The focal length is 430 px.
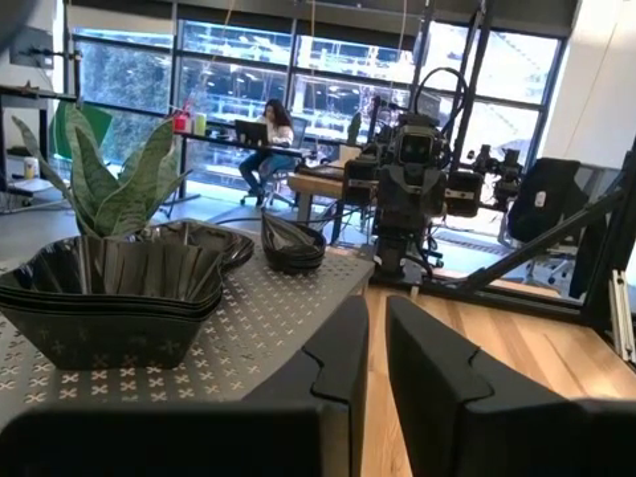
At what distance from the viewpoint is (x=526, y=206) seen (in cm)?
301.4

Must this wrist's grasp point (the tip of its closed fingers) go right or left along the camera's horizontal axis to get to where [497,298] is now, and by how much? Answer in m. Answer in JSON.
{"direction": "right", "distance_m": 0.296}

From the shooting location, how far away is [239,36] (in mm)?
4713

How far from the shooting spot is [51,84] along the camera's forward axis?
154.14 inches

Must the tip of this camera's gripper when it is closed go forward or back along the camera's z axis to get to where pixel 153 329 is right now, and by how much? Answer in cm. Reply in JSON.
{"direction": "forward", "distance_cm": 8.2}

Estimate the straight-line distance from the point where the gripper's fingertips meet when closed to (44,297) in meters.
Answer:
0.145

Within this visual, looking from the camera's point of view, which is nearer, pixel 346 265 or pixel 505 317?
pixel 346 265

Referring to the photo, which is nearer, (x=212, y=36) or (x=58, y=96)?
(x=58, y=96)

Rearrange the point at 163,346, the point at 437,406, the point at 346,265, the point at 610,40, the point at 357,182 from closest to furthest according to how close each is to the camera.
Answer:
the point at 437,406, the point at 163,346, the point at 346,265, the point at 357,182, the point at 610,40

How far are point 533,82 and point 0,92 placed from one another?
175.22 inches

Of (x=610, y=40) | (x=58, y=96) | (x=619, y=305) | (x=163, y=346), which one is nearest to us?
(x=163, y=346)

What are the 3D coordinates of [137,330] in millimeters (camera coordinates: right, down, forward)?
(-78, 40, 189)

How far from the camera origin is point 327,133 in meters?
4.691

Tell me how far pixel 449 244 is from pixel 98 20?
4.436 meters

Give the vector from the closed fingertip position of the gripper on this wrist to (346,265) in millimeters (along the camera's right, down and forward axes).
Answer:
(12, 5, 295)

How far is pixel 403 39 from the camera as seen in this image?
4.442m

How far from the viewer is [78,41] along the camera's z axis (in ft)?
15.961

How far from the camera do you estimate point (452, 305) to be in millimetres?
715

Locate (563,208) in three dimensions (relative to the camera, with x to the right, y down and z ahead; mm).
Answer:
(1695, -206, 2864)

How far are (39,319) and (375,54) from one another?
4.849m

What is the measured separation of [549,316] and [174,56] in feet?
16.471

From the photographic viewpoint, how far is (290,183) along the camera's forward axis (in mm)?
2089

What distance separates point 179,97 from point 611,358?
5033mm

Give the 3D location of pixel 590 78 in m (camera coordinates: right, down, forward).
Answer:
(2.292, -1.346, 3.482)

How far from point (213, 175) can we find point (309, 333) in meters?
4.804

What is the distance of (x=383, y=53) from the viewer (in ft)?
14.858

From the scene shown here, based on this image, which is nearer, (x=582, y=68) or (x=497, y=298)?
(x=497, y=298)
